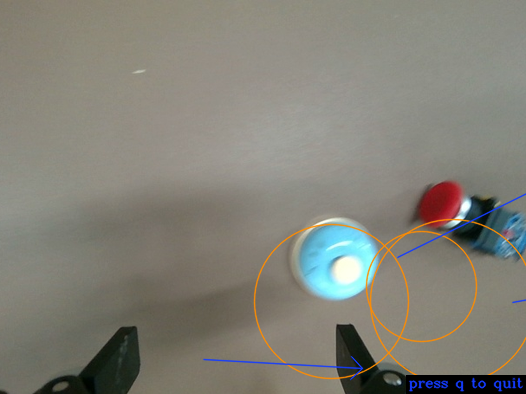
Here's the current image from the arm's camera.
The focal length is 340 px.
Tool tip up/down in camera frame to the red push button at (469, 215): up
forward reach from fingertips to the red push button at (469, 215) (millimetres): 92
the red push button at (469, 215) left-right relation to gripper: right
